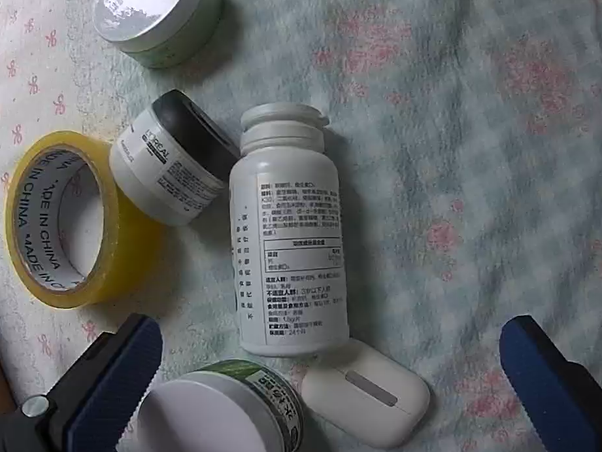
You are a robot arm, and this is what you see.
Judging from the image, the bottle near (285, 216) is about 106 millimeters long.
The real-world width of the bottle near (285, 216) is close to 45 millimeters.
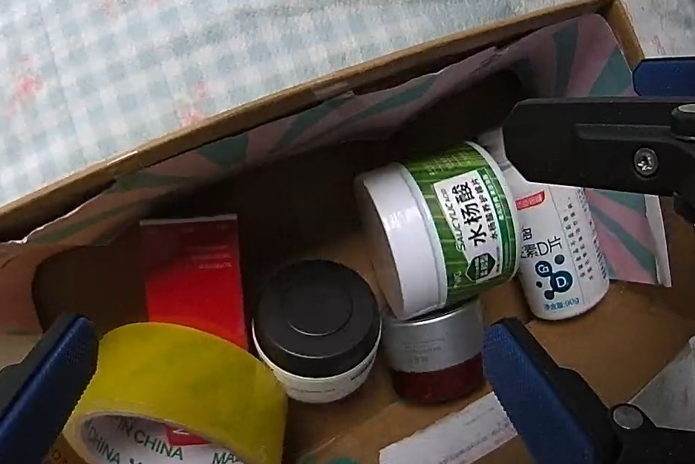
The real-world width of the jar near (318, 325) is close to 54 millimeters.
